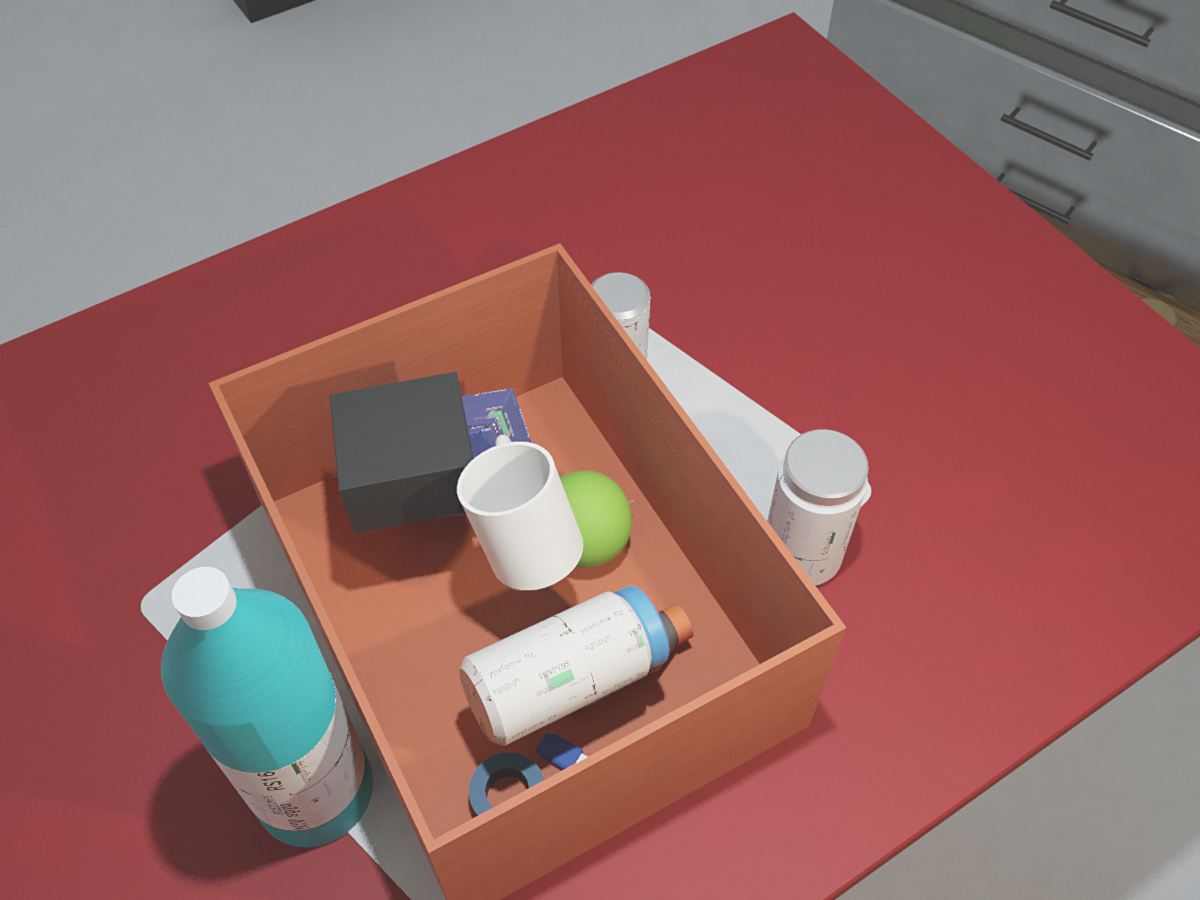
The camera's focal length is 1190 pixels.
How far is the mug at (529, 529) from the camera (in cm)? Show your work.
True size ≈ 10.6 cm
Edges: (491, 448), (554, 582)
Apparent size = sqrt((554 - 491)^2 + (582 - 448)^2) = 148 px
Distance from the camera = focal length * true size / apparent size = 1190 * 10.6 / 148 = 85.2 cm
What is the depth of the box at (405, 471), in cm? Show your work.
True size ≈ 10.6 cm
Edges: (389, 383), (414, 521)
Apparent size = sqrt((414 - 389)^2 + (521 - 383)^2) = 140 px
Distance from the camera = focal length * true size / apparent size = 1190 * 10.6 / 140 = 90.1 cm
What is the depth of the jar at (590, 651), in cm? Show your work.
True size ≈ 14.6 cm
Edges: (471, 707), (660, 619)
Apparent size = sqrt((660 - 471)^2 + (707 - 619)^2) = 208 px
Distance from the camera = focal length * true size / apparent size = 1190 * 14.6 / 208 = 83.5 cm
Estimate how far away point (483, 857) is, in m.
0.76
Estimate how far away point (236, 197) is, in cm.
247.6
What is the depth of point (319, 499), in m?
1.04
